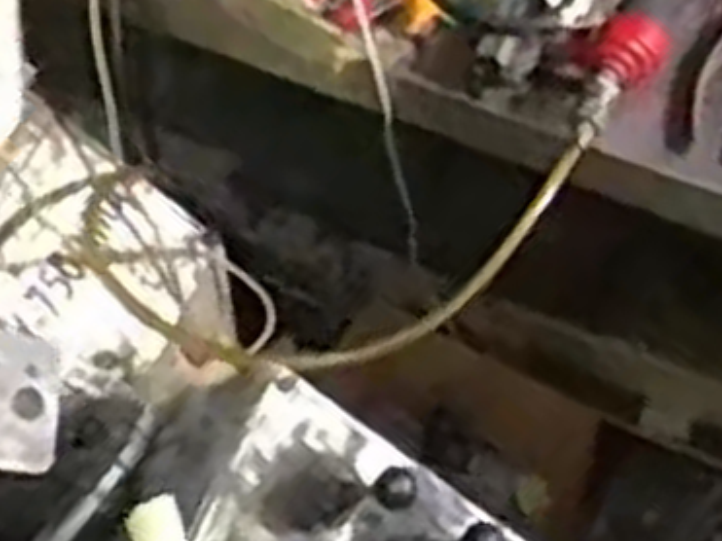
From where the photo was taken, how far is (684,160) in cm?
95.8

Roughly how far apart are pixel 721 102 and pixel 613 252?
22.21 inches

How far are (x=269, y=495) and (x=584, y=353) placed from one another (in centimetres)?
84.8

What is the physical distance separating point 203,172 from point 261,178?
77mm

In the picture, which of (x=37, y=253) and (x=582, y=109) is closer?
(x=582, y=109)

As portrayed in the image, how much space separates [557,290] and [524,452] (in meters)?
0.220

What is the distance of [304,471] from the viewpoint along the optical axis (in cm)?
84.2

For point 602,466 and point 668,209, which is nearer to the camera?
point 668,209

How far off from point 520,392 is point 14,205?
751 mm

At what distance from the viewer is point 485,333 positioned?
5.431 feet

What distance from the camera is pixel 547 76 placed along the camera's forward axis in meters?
1.005

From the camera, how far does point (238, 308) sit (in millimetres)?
1198

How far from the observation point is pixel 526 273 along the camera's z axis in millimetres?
1593

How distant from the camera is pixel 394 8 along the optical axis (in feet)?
3.449

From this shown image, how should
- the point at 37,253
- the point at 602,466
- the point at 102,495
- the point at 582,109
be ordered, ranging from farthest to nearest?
the point at 602,466 > the point at 37,253 > the point at 582,109 > the point at 102,495

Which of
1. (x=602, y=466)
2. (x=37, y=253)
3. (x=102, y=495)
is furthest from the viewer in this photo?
(x=602, y=466)

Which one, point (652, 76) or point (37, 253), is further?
point (37, 253)

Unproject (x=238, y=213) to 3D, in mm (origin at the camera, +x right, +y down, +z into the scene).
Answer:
(-148, -70, 1850)

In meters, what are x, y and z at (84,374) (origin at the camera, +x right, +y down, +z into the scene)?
(-0.197, 0.074, 1.101)

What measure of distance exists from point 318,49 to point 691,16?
260 mm

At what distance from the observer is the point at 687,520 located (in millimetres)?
1692

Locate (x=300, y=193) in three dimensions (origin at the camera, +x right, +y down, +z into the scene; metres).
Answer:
(-0.071, -0.091, 1.792)

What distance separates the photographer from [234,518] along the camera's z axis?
0.819 m
